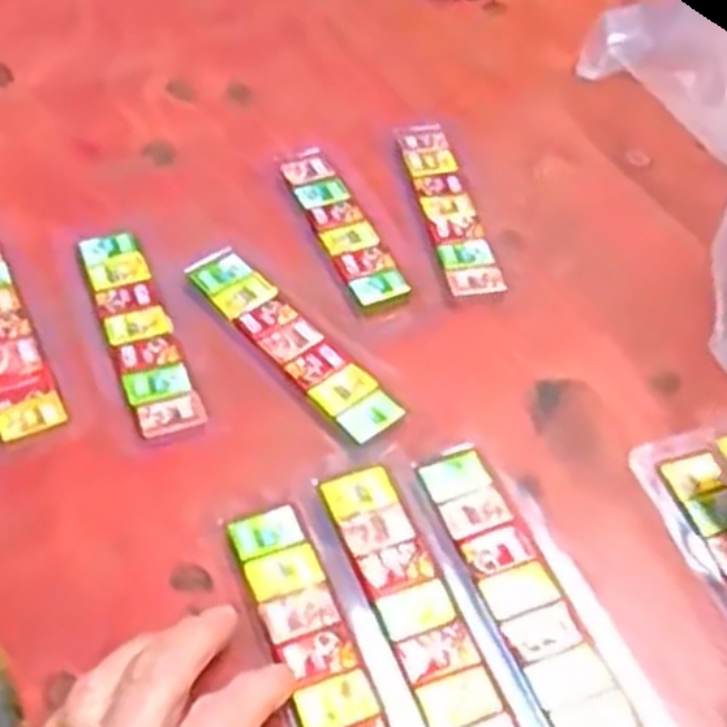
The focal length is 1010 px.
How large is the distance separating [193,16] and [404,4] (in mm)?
135

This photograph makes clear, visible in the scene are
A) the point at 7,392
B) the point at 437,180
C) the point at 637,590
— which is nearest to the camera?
the point at 637,590

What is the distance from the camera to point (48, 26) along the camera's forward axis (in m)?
0.59

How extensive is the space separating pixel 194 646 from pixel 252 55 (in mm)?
389

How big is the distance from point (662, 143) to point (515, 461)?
9.42 inches

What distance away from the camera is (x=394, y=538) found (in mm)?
370

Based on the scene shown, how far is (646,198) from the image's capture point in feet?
1.71

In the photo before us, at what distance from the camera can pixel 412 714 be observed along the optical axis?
329 mm

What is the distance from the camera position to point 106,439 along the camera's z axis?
395mm

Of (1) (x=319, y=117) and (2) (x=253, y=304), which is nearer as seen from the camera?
(2) (x=253, y=304)

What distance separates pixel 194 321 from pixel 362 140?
0.16 metres

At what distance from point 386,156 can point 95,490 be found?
0.791ft

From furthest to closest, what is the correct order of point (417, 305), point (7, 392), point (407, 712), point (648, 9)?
1. point (648, 9)
2. point (417, 305)
3. point (7, 392)
4. point (407, 712)

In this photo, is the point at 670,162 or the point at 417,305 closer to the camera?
the point at 417,305

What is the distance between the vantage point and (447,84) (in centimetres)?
58.6

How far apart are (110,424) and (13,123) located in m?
0.22

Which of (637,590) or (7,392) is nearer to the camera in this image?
(637,590)

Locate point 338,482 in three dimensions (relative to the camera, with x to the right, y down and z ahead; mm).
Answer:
(-10, 45, 384)

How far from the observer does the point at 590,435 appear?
1.371 ft

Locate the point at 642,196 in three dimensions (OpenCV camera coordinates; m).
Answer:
(0.145, -0.087, 0.524)

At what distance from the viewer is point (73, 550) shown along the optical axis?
0.36 meters

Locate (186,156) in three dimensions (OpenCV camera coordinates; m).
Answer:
(-0.092, -0.108, 0.523)

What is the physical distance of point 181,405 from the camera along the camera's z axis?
0.41 m
